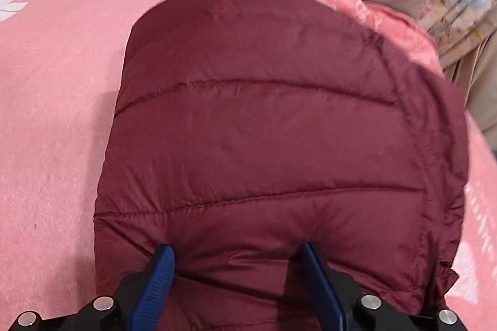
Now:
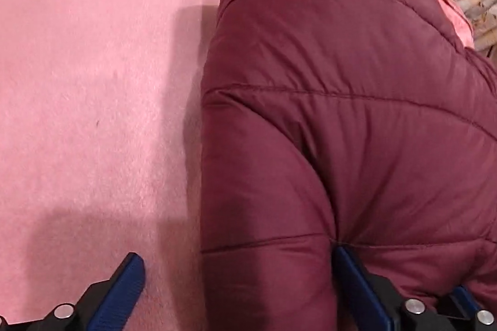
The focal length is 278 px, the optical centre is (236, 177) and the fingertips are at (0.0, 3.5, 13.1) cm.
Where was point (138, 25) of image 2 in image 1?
[69, 121]
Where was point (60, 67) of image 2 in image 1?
[7, 170]
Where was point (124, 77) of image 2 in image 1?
[55, 180]
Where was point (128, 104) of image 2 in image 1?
[58, 207]
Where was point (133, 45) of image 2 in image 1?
[63, 145]
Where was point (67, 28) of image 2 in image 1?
[13, 125]
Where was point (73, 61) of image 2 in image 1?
[16, 164]
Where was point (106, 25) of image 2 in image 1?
[43, 122]
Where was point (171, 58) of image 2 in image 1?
[93, 157]
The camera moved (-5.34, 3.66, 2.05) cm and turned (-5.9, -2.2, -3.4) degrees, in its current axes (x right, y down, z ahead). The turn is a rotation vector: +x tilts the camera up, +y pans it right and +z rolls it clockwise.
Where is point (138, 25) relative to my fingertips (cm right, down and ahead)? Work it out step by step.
Match in image 1: (69, 121)
Lens distortion: too large to triangulate
Depth by eye ≈ 16.8 cm
Right of the camera ≈ -7.0 cm
Down from the camera ≈ -10.8 cm
From the fingertips = (right, down, depth) − fingertips = (-7.0, -10.8, 16.8) − (0.0, 3.5, 13.1) = (-7.0, -14.3, 3.7) cm
If I closed now, would that point be between the fingertips? no
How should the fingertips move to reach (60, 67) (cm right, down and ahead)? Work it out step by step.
Match in image 1: (7, 170)
Lens distortion: too large to triangulate
Depth by eye ≈ 13.6 cm
Right of the camera ≈ -10.8 cm
Down from the camera ≈ -6.8 cm
From the fingertips = (right, down, depth) − fingertips = (-10.8, -6.8, 13.6) − (0.0, 3.5, 13.1) = (-10.8, -10.3, 0.5) cm
If I closed now, would that point be between the fingertips? no
